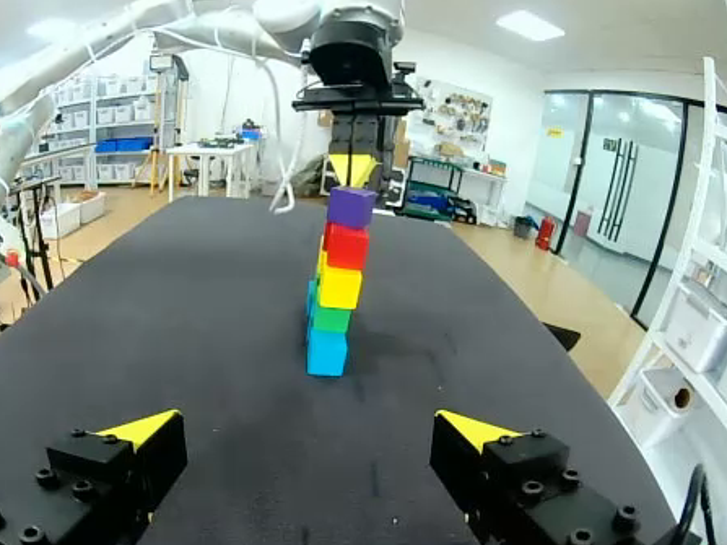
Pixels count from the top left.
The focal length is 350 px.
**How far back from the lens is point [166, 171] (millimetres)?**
3742

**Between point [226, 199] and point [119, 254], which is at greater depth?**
point [226, 199]

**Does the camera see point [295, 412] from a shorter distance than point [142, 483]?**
No.

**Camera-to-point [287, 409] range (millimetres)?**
244

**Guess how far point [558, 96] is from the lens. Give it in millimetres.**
4099

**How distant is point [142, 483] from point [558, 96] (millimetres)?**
5761

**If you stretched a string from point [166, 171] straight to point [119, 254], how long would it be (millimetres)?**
4140

